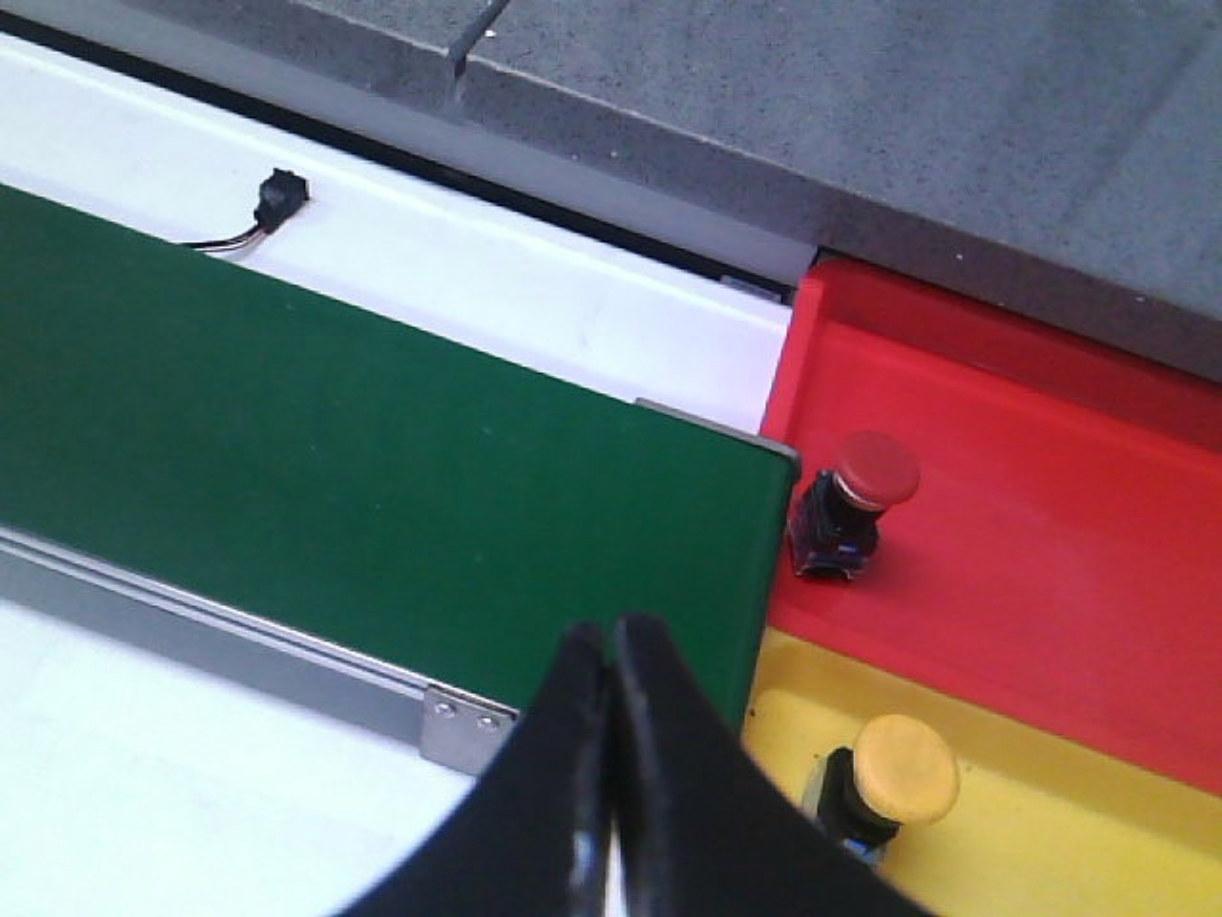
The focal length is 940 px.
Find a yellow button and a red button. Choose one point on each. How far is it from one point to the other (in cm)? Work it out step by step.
Yellow button: at (905, 772), depth ~ 32.9 cm
Red button: at (875, 467), depth ~ 40.6 cm
Difference in the image plane ~ 10.4 cm
Depth difference = 40.6 - 32.9 = 7.7 cm
Total distance = sqrt(difference in the image plane**2 + depth difference**2) = sqrt(10.4**2 + 7.7**2) = 12.9 cm
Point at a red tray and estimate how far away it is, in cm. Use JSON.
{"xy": [1041, 583], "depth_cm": 48.2}
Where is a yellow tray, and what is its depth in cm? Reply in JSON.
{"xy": [1058, 830], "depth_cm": 40.4}
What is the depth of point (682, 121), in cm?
51.1
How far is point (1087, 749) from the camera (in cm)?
39.5
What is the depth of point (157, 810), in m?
0.351
